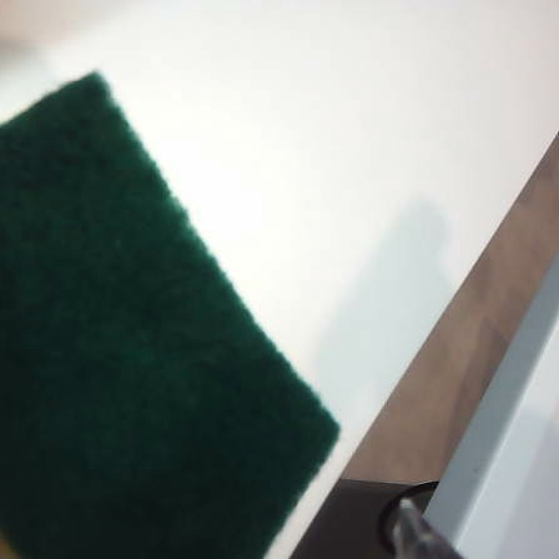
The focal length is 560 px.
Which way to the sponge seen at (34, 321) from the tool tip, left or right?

Left, as far as I can tell.

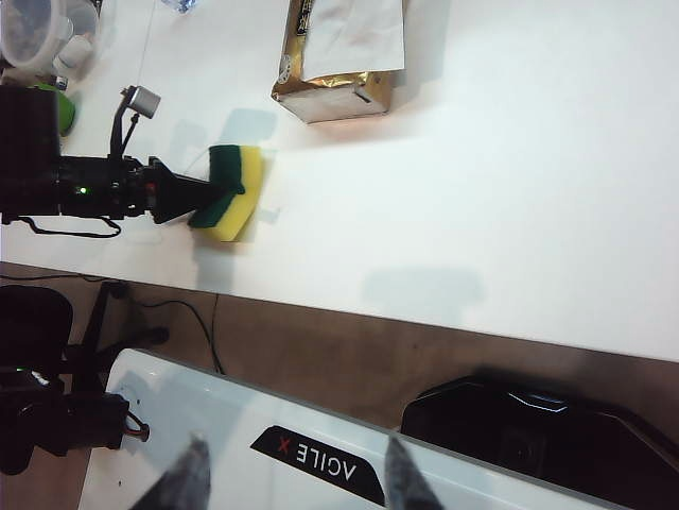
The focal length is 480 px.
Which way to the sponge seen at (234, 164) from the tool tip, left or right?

Left, as far as I can tell.

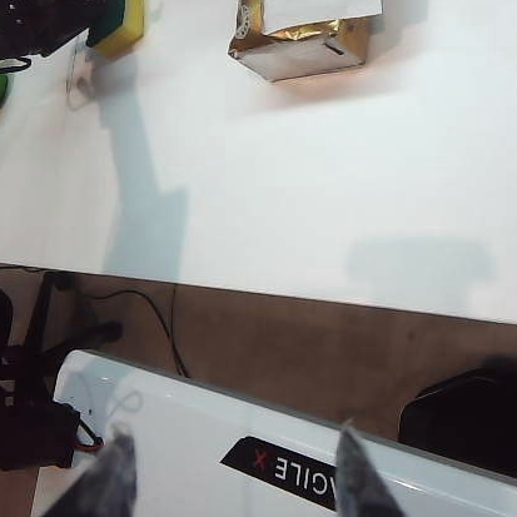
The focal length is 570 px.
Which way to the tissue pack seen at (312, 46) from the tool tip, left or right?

Right, as far as I can tell.

